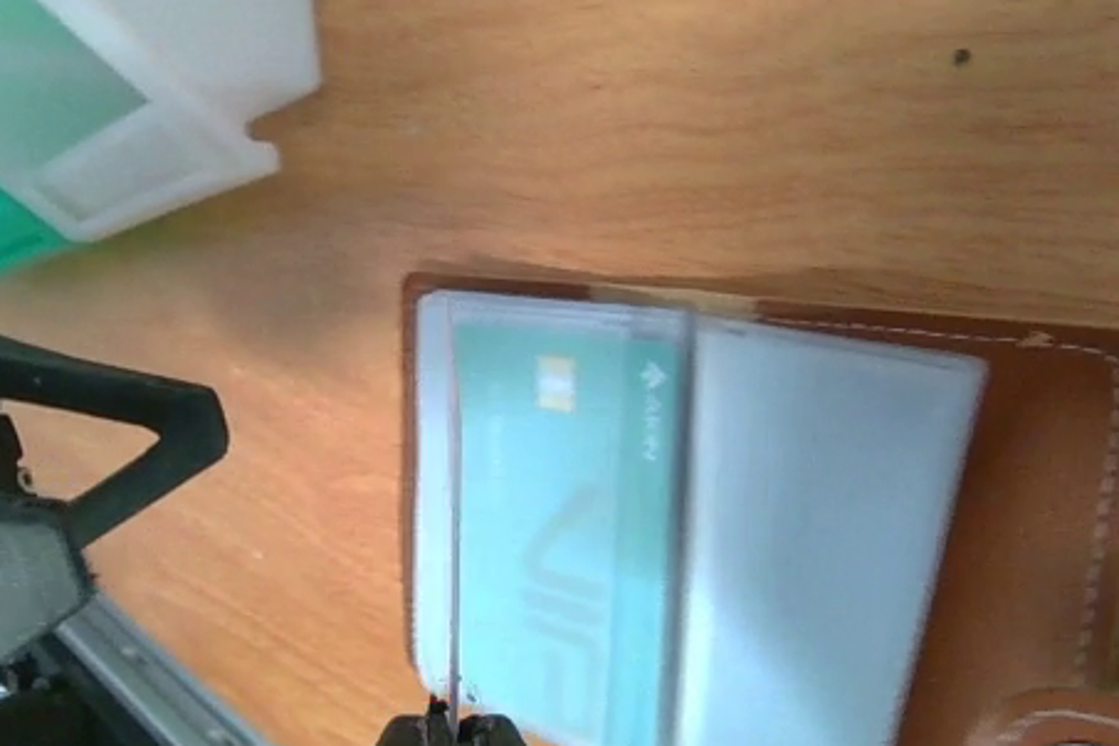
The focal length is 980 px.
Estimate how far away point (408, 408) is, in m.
0.249
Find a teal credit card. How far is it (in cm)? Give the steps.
Position in the image: (569, 403)
Opposite edges: (551, 740), (572, 320)
Apparent size = √((572 - 551)² + (740 - 320)²) = 421 px
True size ≈ 9.0 cm
Depth = focal length · true size / apparent size = 980 · 9.0 / 421 = 21.0 cm
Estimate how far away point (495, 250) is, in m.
0.218
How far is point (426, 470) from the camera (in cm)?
22.9
